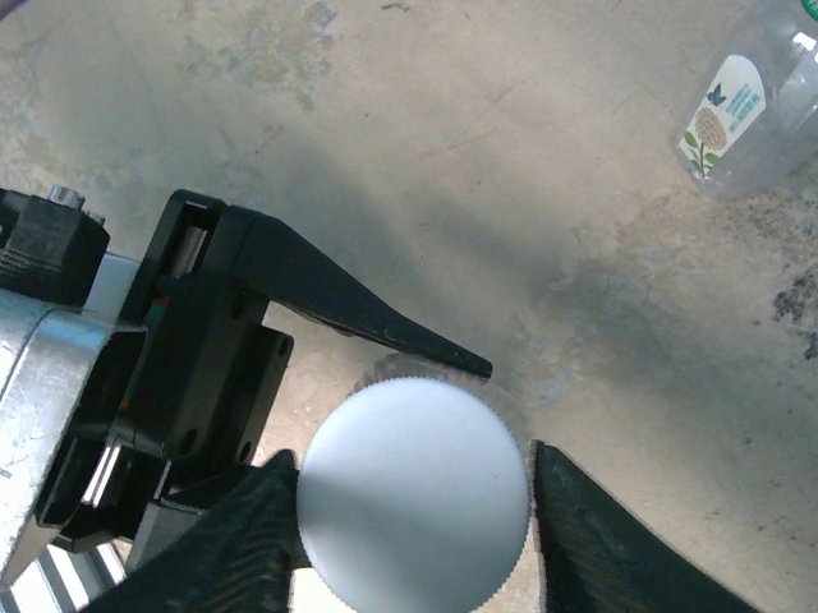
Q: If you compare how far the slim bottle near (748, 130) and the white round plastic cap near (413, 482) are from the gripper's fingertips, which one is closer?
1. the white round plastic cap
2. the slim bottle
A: 1
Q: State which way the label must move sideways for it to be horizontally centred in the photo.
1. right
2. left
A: 2
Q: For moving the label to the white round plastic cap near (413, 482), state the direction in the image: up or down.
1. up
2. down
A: 2
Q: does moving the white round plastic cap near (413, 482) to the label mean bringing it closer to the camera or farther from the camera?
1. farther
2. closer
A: 1
